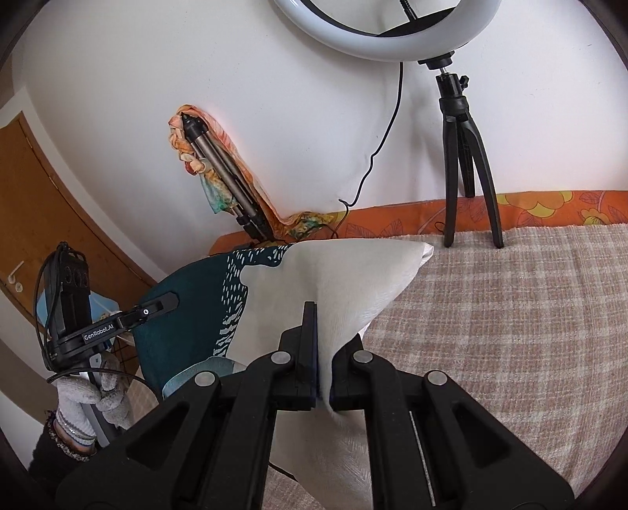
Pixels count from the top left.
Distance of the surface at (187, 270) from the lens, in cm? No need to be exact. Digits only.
24

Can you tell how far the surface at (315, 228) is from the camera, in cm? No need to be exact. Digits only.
47

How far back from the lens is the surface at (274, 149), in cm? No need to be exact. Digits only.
42

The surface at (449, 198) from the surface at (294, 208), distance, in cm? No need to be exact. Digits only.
33

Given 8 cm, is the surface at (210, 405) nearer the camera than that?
Yes.

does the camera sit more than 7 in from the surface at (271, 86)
Yes.

